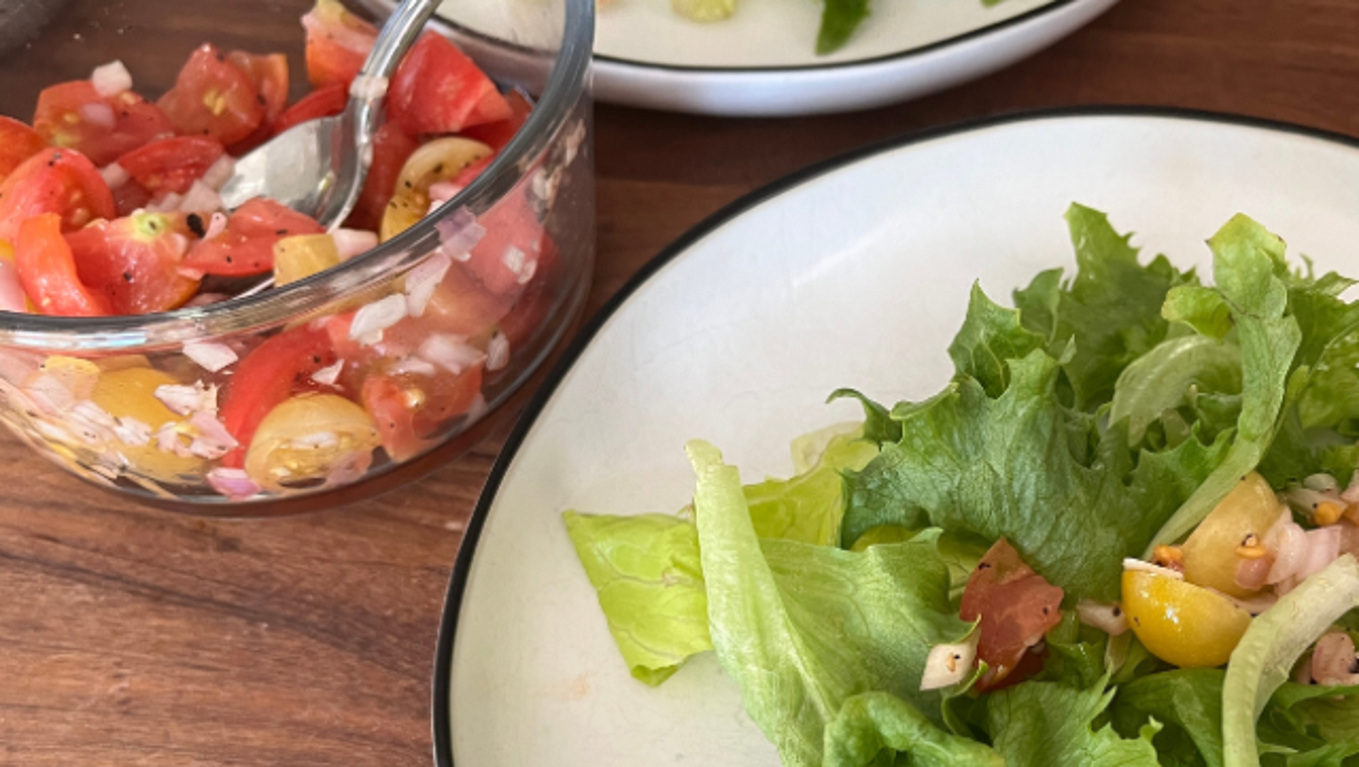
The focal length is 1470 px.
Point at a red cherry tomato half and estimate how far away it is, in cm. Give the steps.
Position in the image: (98, 122)
Edges: (35, 113), (173, 130)
Size in the image = √((173 - 35)² + (130 - 113)²) = 139 px
Real size ≈ 3.2 cm
Depth = focal length · real size / size in the image = 1470 · 3.2 / 139 = 33.8 cm
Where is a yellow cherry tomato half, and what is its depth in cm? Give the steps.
Position in the image: (1181, 619)
Edges: (1124, 591), (1234, 644)
Size in the image = √((1234 - 1124)² + (644 - 591)²) = 122 px
Real size ≈ 2.0 cm
Depth = focal length · real size / size in the image = 1470 · 2.0 / 122 = 24.1 cm
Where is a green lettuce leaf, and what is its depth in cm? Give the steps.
Position in the image: (1024, 479)
Edges: (850, 474), (1181, 500)
Size in the image = √((1181 - 850)² + (500 - 474)²) = 332 px
Real size ≈ 5.8 cm
Depth = focal length · real size / size in the image = 1470 · 5.8 / 332 = 25.7 cm
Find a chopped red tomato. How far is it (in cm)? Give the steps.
Position in the image: (1009, 612)
Edges: (1007, 542), (1007, 683)
Size in the image = 683 - 542 = 141 px
Real size ≈ 2.4 cm
Depth = focal length · real size / size in the image = 1470 · 2.4 / 141 = 25.0 cm
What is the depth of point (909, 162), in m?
0.323
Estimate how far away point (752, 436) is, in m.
0.297
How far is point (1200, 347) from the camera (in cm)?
27.3
